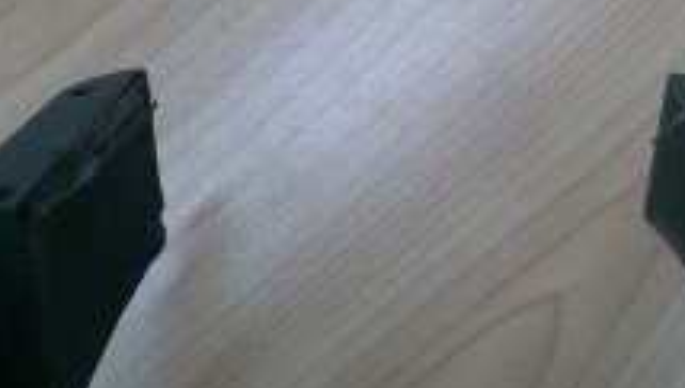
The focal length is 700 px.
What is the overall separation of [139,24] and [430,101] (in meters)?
0.06

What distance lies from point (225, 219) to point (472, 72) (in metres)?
0.06

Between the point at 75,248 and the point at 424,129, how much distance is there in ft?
0.25

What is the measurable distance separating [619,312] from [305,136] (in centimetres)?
6.9

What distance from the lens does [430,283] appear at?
132 mm

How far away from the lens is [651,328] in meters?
0.13

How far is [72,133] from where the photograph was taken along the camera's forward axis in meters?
0.08

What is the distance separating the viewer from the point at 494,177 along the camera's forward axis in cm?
13.7

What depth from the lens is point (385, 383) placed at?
128 mm

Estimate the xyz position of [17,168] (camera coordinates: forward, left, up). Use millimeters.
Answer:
(77, 35, 3)

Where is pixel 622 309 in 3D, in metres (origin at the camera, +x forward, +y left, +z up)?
(0.133, -0.053, -0.022)

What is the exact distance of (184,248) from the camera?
5.18 inches

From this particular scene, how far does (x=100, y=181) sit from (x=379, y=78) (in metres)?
0.07

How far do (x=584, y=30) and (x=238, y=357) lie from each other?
9.7 cm

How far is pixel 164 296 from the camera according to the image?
0.13m

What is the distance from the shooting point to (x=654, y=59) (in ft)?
0.47

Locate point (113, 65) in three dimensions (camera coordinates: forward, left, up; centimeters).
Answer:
(13.8, 4.6, 2.6)

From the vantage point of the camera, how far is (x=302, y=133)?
13.7cm
